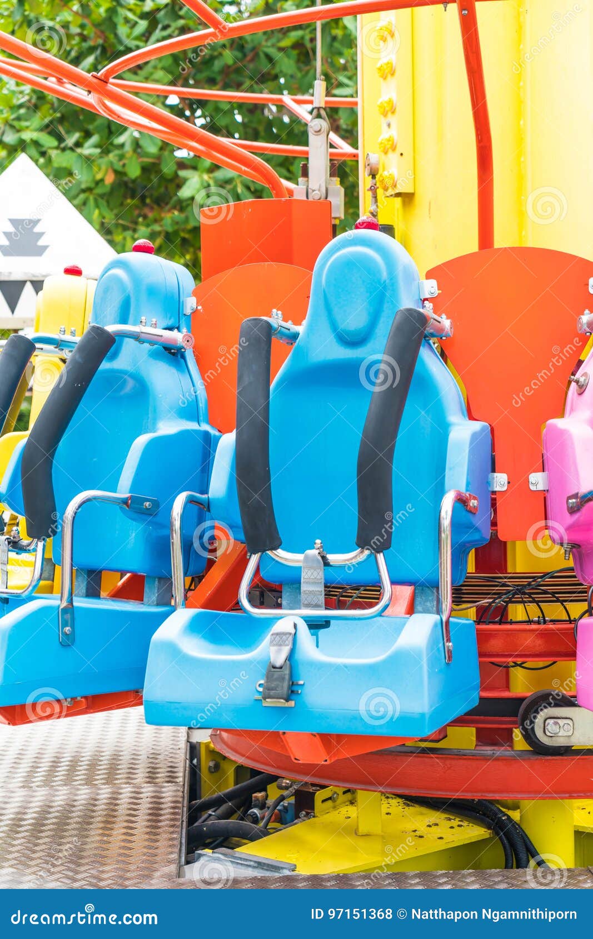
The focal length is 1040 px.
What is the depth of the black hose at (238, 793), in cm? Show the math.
Opposite edges: (190, 812), (276, 776)
True size ≈ 31.0 cm
Apparent size = sqrt((276 - 190)^2 + (812 - 776)^2) = 93 px
Distance = focal length * true size / apparent size = 1040 * 31.0 / 93 = 346.7 cm
